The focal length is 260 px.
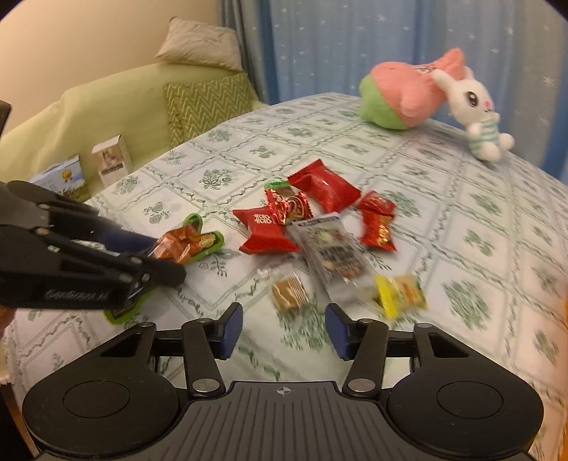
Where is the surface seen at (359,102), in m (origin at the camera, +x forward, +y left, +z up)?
(0.597, -0.198, 0.369)

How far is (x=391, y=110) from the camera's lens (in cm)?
38.7

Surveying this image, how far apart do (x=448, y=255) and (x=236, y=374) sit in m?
0.206

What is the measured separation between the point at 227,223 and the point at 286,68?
3.860ft

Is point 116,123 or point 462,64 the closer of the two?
point 462,64

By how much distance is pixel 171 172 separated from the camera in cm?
33.4

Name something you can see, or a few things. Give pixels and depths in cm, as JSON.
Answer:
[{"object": "yellow wrapped candy", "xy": [400, 294], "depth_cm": 17.0}]

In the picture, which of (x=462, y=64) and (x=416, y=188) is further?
(x=462, y=64)

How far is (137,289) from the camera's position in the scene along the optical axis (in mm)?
138

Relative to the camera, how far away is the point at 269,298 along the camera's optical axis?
0.632ft

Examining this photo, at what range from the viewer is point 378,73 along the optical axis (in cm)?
38.9

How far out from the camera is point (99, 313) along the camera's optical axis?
178 millimetres

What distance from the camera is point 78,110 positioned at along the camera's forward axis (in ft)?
2.544

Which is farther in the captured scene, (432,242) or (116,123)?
(116,123)

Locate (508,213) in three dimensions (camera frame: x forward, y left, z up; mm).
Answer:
(256, -299, 42)

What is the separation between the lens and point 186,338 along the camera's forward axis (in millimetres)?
81

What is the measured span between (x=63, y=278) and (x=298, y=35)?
127.3 cm

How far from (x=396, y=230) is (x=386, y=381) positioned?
14.9 centimetres
